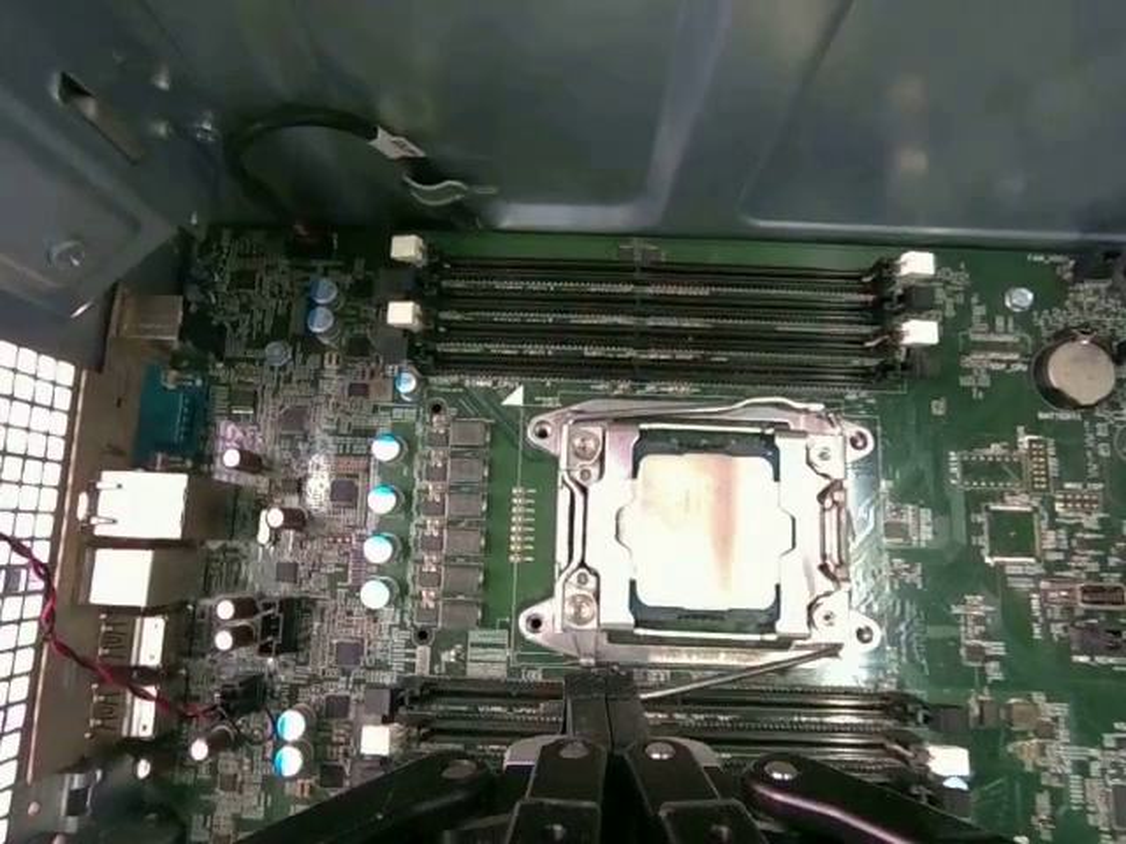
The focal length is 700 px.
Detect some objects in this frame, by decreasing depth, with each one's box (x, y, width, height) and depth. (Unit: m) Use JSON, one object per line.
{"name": "cylindrical capacitor", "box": [310, 276, 31, 33], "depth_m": 0.207}
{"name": "cylindrical capacitor", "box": [306, 306, 35, 39], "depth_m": 0.205}
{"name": "green computer motherboard", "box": [137, 230, 989, 614], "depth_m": 0.205}
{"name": "cylindrical capacitor", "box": [394, 367, 26, 34], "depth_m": 0.202}
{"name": "cylindrical capacitor", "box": [371, 434, 35, 30], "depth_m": 0.199}
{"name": "cylindrical capacitor", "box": [368, 484, 35, 31], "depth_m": 0.197}
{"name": "cylindrical capacitor", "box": [220, 447, 46, 28], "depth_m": 0.196}
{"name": "cylindrical capacitor", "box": [362, 533, 36, 31], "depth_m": 0.194}
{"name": "cylindrical capacitor", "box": [266, 506, 42, 25], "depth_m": 0.193}
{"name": "cylindrical capacitor", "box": [359, 577, 39, 35], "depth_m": 0.192}
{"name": "cylindrical capacitor", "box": [215, 596, 45, 26], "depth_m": 0.191}
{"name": "cylindrical capacitor", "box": [188, 724, 48, 39], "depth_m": 0.188}
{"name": "cylindrical capacitor", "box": [276, 703, 39, 41], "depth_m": 0.187}
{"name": "cylindrical capacitor", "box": [213, 624, 46, 28], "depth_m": 0.187}
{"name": "cylindrical capacitor", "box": [274, 740, 39, 39], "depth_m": 0.185}
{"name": "black cable", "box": [223, 106, 220, 131], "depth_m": 0.164}

